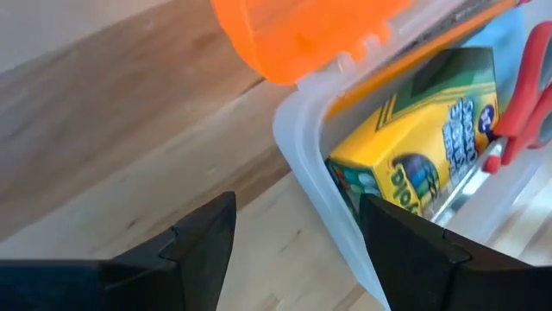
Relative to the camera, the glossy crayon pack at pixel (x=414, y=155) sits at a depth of 13 centimeters.
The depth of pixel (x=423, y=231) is 7 centimeters.
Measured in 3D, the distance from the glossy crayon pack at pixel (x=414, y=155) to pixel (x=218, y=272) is 10 centimeters.
